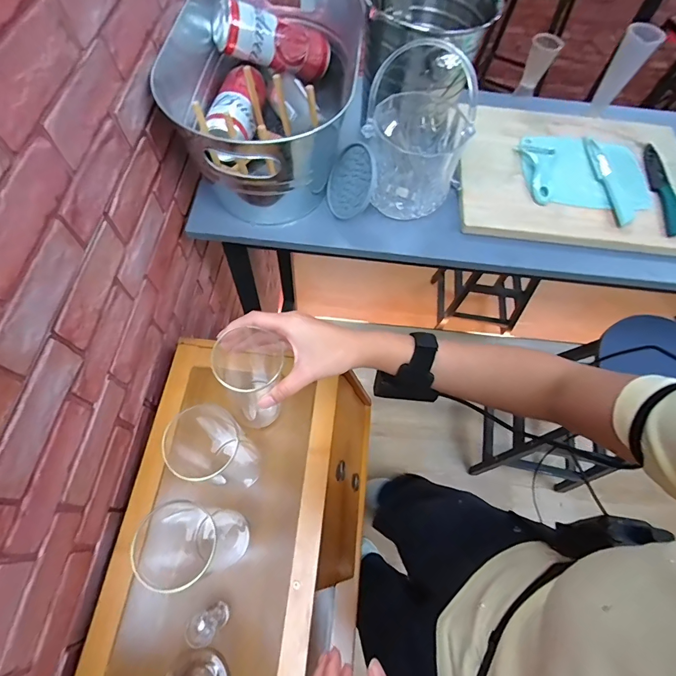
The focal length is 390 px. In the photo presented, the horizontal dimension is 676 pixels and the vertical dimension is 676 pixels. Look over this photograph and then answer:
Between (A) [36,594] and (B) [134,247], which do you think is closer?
(A) [36,594]

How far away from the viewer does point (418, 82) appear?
0.524 m

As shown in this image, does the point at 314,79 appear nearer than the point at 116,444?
No

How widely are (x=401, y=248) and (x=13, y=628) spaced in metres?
0.552

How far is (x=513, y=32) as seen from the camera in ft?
6.353

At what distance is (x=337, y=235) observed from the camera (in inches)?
21.81

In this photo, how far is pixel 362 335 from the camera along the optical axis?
37.1cm

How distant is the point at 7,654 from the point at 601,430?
52.5 centimetres

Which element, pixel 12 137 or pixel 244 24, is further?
pixel 244 24

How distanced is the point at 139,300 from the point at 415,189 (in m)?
0.383

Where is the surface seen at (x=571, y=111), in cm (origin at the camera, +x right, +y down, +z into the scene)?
(39.8, -38.7, 66.1)

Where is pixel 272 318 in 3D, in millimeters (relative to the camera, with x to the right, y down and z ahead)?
(-61, -18, 360)

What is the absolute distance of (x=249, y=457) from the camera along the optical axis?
1.663 feet

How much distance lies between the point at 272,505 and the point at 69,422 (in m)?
0.255

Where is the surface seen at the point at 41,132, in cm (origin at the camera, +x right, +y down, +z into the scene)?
(-22.3, -15.5, 29.1)

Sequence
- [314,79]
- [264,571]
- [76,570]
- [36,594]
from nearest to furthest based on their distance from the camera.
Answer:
1. [36,594]
2. [76,570]
3. [264,571]
4. [314,79]

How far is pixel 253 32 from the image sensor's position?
0.525 meters

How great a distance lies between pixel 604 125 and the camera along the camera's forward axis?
64.4 centimetres

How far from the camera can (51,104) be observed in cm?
29.8

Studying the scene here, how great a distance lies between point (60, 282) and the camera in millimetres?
331

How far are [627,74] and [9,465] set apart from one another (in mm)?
930

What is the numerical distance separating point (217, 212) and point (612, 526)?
0.562 m

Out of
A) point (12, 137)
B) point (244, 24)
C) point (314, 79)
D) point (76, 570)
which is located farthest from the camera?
point (314, 79)
